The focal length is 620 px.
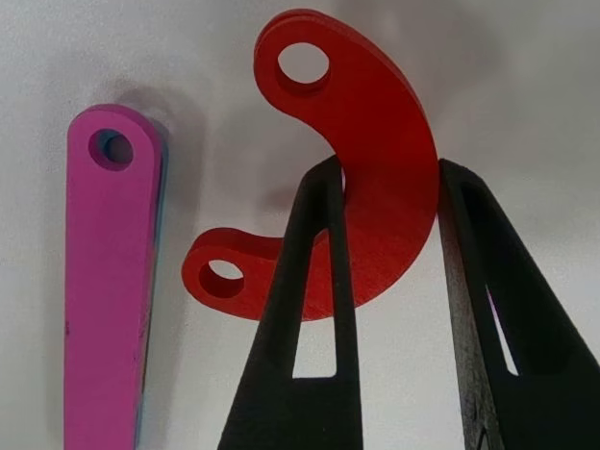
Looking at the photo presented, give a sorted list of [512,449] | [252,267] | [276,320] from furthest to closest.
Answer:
1. [252,267]
2. [276,320]
3. [512,449]

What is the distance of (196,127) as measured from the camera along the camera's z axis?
0.469ft

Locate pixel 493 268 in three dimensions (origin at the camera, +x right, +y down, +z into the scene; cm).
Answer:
(3.2, 0.7, 10.2)

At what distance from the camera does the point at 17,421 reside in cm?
20.0

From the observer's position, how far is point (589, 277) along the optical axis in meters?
0.148

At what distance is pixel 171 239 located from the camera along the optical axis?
0.159 metres

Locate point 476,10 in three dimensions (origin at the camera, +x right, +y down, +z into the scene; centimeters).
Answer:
(3.6, -4.3, 12.2)

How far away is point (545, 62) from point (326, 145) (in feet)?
0.165

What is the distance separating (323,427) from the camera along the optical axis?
0.244 ft

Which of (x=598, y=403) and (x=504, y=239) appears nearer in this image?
(x=598, y=403)

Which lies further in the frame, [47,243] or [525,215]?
[47,243]

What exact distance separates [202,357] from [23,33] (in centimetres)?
9.4

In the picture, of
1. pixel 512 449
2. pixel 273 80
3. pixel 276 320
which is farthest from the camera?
pixel 273 80

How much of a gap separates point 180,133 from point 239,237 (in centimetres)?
2.8

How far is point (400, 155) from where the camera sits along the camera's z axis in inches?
4.86

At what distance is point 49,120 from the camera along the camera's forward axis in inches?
5.79

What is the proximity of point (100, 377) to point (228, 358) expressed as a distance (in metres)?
0.034

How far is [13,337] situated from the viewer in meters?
0.183

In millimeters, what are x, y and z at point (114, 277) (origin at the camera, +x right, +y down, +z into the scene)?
(-44, 13, 154)

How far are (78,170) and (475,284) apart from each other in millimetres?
91

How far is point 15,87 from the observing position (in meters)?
0.144

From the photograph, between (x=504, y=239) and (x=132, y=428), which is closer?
(x=504, y=239)

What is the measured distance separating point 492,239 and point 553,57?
4.6cm
